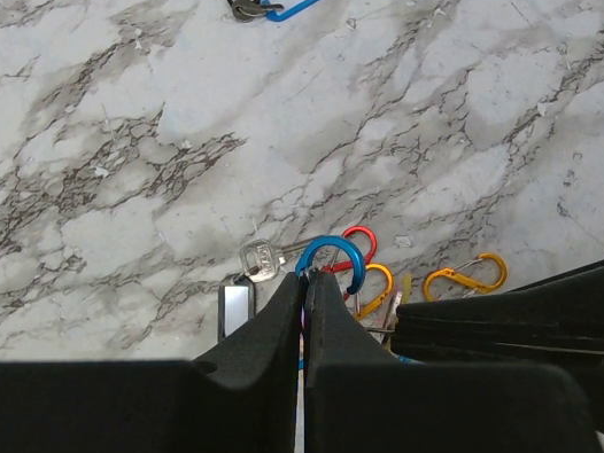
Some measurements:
Taking depth into account, the spot at pixel [544, 30] and the spot at pixel [587, 95] are 5.1 centimetres apart.
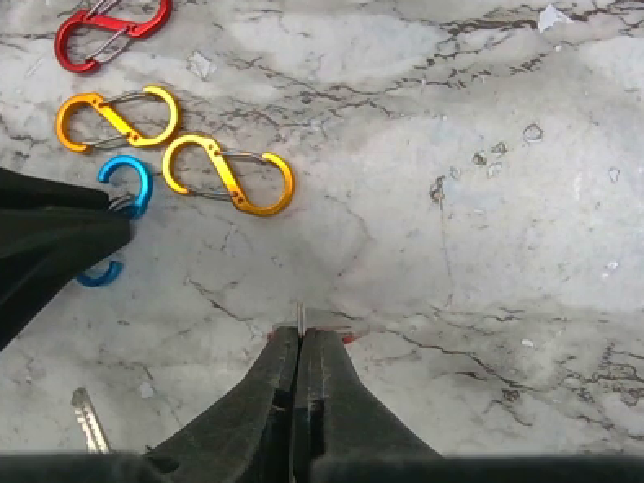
Taking depth into account, the spot at pixel [418, 265] and the spot at pixel [486, 59] are 7.2 centimetres apart.
